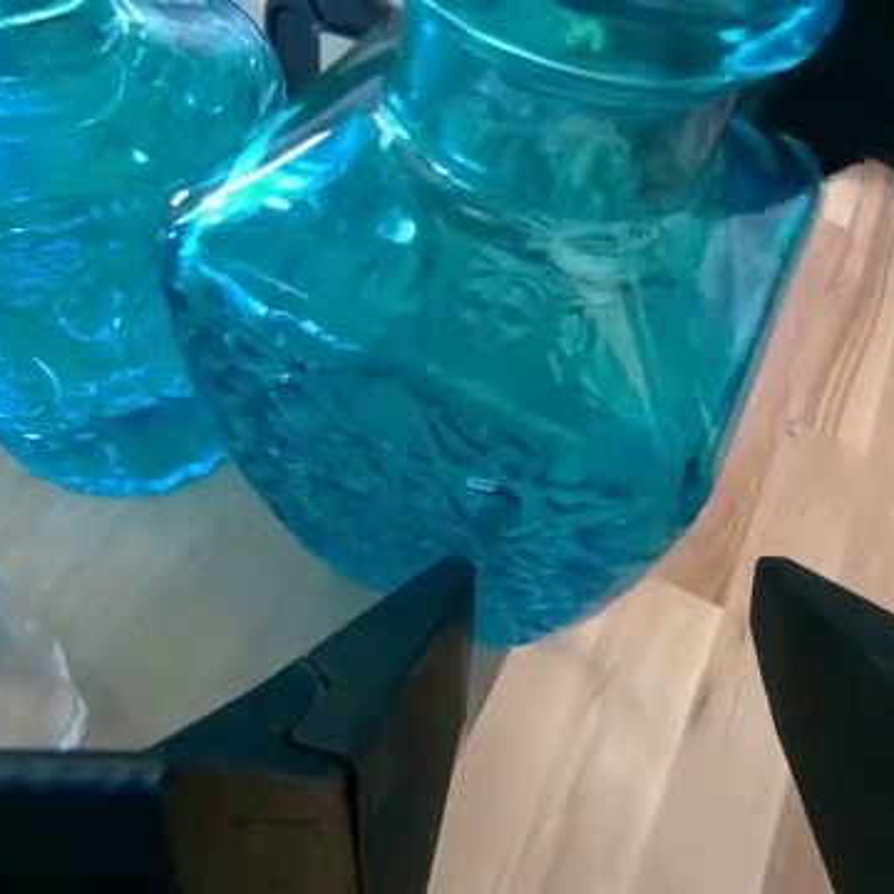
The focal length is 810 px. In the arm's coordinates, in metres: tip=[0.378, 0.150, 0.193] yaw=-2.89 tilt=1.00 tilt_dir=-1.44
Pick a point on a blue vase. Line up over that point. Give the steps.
Blue vase: at (487, 247)
Where the gripper would land: (476, 862)
Gap right in the image ≈ -0.024 m
Gap up in the image ≈ 0.020 m
Image right, in the arm's axes = (cos(yaw), sin(yaw)) = (cos(-2.89), sin(-2.89)) = (-0.969, -0.249)
Image up, in the arm's axes = (-sin(yaw), cos(yaw)) = (0.249, -0.969)
Move = gap right × image right + gap up × image up = -0.024 × (-0.969, -0.249) + 0.020 × (0.249, -0.969) = (0.028, -0.013) m
Goal = tip + move = (0.378, 0.150) + (0.028, -0.013) = (0.406, 0.137) m
Length of the move = √(0.028² + (-0.013)²) = 0.031 m
Lined up to begin with (within 0.02 m)? 0.031 ≥ 0.02, so no
